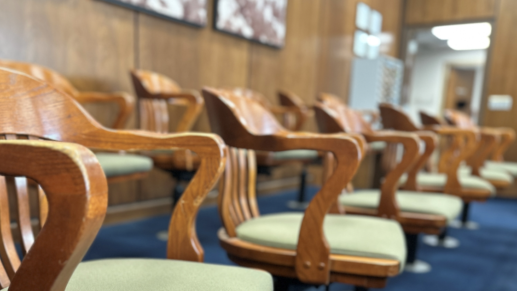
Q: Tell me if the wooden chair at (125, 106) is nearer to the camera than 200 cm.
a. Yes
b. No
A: a. Yes
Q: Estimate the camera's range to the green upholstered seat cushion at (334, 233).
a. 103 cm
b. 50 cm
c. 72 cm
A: a. 103 cm
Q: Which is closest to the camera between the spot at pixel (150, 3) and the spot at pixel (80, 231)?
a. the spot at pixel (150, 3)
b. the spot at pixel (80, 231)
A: b. the spot at pixel (80, 231)
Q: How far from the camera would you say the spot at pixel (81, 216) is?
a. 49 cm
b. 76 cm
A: a. 49 cm
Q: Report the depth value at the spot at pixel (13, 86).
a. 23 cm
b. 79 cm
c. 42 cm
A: b. 79 cm
